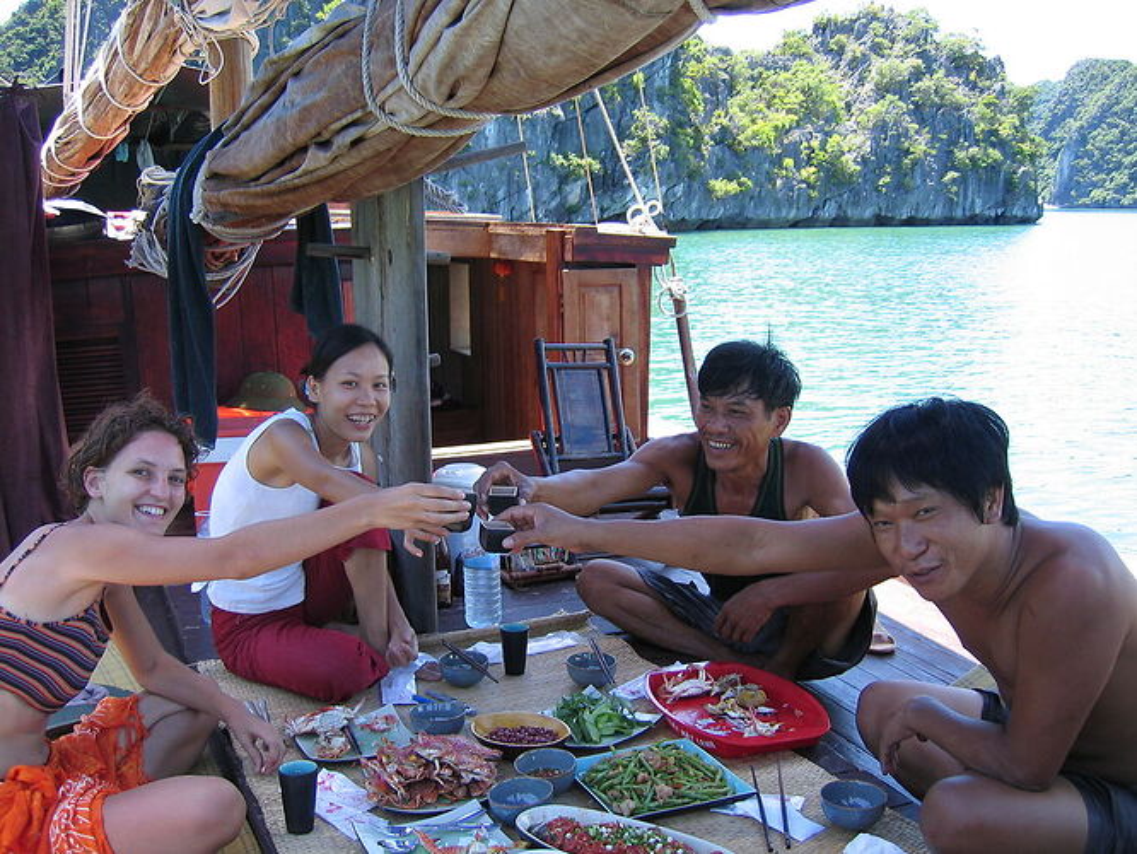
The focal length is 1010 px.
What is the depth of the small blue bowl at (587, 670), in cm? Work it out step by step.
Edges: (566, 669), (615, 669)
True size: about 16.7 cm
Apparent size = 615 - 566 = 49 px
Depth = focal length * true size / apparent size = 1010 * 16.7 / 49 = 344.2 cm
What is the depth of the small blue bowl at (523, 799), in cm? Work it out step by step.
Edges: (491, 816), (548, 780)
True size: about 16.7 cm
Apparent size = sqrt((548 - 491)^2 + (816 - 780)^2) = 67 px
Depth = focal length * true size / apparent size = 1010 * 16.7 / 67 = 251.7 cm
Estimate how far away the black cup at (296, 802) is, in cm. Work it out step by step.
Edges: (300, 759), (293, 835)
True size: about 18.4 cm
Apparent size = sqrt((300 - 293)^2 + (835 - 759)^2) = 76 px
Depth = focal length * true size / apparent size = 1010 * 18.4 / 76 = 244.5 cm
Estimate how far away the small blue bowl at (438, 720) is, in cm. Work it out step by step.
Edges: (409, 716), (467, 716)
True size: about 17.5 cm
Apparent size = 467 - 409 = 58 px
Depth = focal length * true size / apparent size = 1010 * 17.5 / 58 = 304.7 cm
